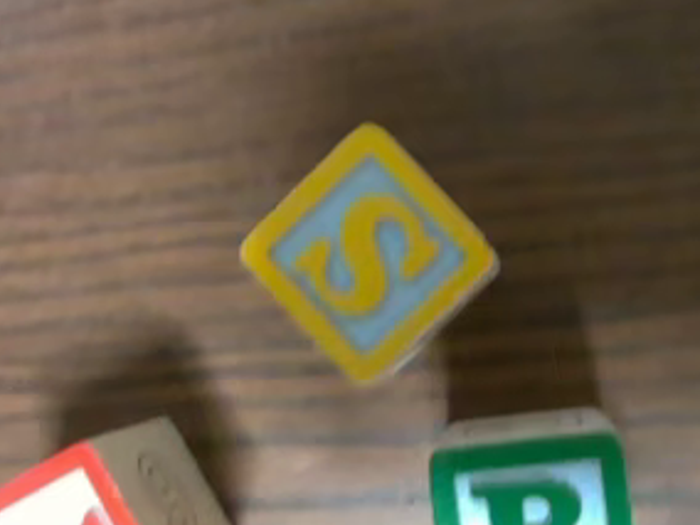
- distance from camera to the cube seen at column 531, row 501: 120 millimetres.
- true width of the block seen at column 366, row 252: 30 millimetres.
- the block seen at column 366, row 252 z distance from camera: 122 millimetres.
